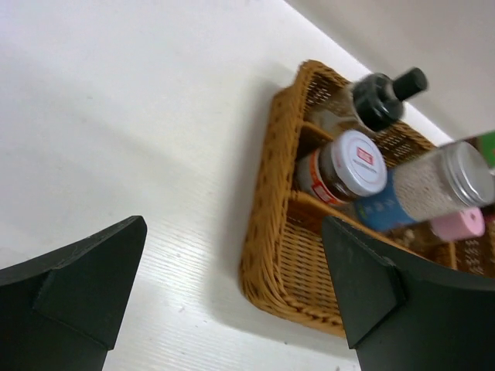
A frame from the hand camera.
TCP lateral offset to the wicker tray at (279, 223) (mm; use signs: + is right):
37
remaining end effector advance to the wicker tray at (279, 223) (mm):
59
